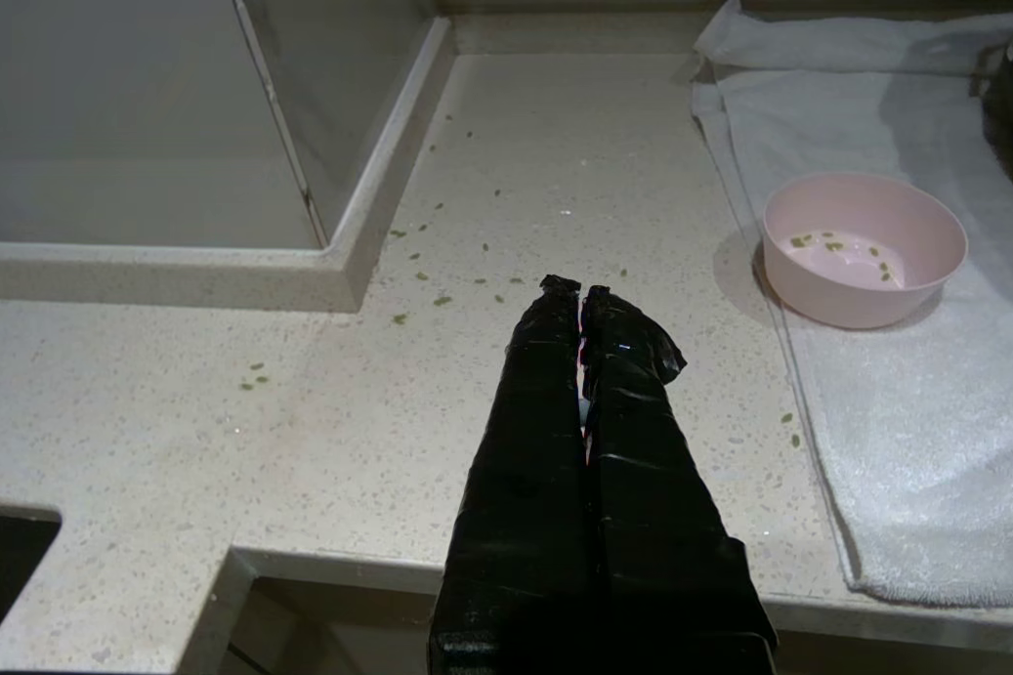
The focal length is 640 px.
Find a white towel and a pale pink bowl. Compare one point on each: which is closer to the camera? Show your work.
White towel: pixel (974, 423), depth ≈ 35.5 cm
Pale pink bowl: pixel (865, 242), depth ≈ 45.4 cm
Comparison: 35.5 < 45.4
Answer: white towel
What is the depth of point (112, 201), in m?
0.412
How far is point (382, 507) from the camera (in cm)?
34.6
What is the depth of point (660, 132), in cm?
57.9
